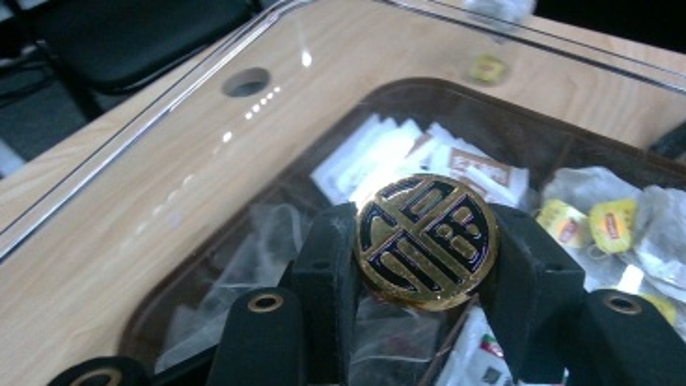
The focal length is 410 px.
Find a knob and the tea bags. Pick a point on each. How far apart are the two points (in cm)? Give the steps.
Knob: at (425, 241), depth: about 9.2 cm
Tea bags: at (642, 232), depth: about 21.5 cm
Difference in the image plane: about 12.9 cm
Depth difference = 21.5 - 9.2 = 12.3 cm
Straight-line distance = sqrt(difference in the image plane^2 + depth difference^2) = sqrt(12.9^2 + 12.3^2) = 17.8 cm
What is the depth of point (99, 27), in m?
0.845
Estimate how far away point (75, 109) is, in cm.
137.4
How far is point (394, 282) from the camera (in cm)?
8.9
